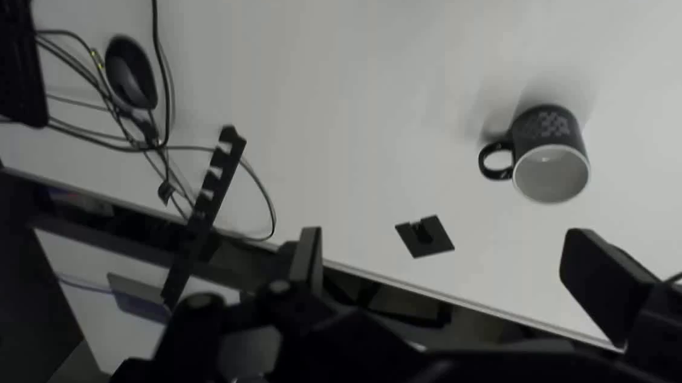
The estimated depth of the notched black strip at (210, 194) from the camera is 33.3 in.
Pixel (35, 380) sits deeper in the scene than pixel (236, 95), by 26.4 in.
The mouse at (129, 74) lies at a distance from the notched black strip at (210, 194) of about 10.0 in.
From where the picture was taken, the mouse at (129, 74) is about 27.4 in away.
